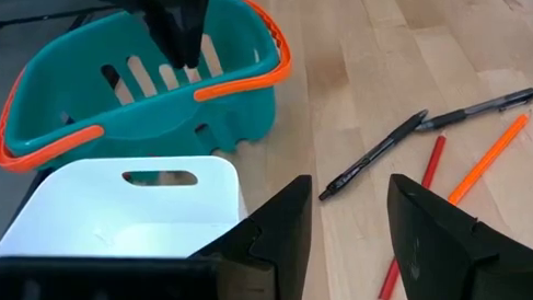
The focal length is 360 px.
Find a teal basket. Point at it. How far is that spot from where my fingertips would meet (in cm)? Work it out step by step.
Where the fingertips would meet: pixel (352, 190), depth: about 11.0 cm
Teal basket: pixel (176, 115), depth: about 27.0 cm
Ahead = object depth - fingertip depth = 27.0 - 11.0 = 16.0 cm
Right of the fingertips: about -11.9 cm
Down from the fingertips: about -2.9 cm
Straight-line distance = sqrt(ahead^2 + right^2 + down^2) = sqrt(16.0^2 + (-11.9)^2 + (-2.9)^2) = 20.1 cm
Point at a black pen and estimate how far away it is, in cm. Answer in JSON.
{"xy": [407, 126], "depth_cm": 34.0}
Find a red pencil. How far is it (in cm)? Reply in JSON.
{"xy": [441, 145], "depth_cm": 32.6}
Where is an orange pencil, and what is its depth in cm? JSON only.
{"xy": [511, 131], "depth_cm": 33.0}
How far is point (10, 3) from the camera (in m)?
2.58
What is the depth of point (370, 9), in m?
0.51
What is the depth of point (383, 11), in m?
0.50
